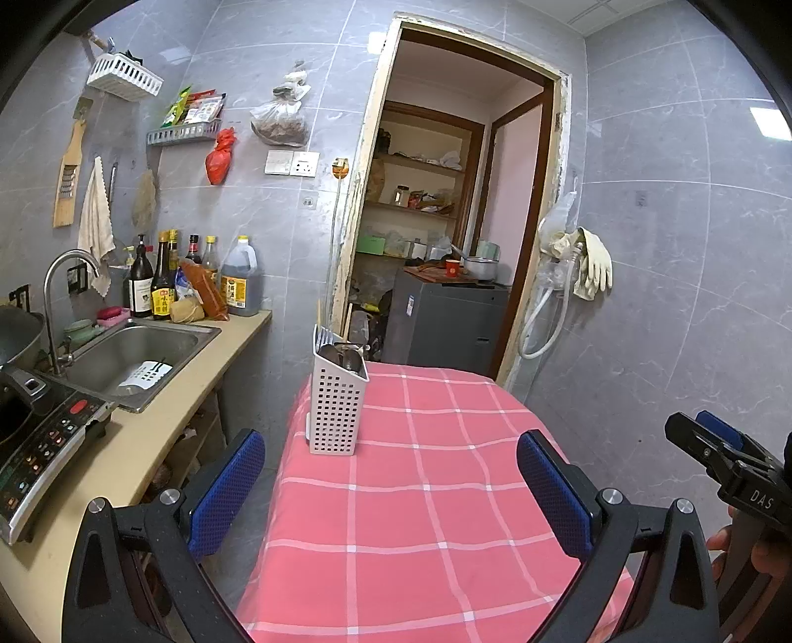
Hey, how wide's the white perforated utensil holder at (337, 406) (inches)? Approximately 2.8 in
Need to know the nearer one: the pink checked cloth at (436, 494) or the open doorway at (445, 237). The pink checked cloth
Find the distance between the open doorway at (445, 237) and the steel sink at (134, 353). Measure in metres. Approximately 2.014 m
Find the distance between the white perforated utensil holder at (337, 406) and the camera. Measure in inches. Approximately 15.9 in
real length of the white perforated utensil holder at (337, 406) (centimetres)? Approximately 17.6 cm
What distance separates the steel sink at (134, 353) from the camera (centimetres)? Approximately 66.4 cm
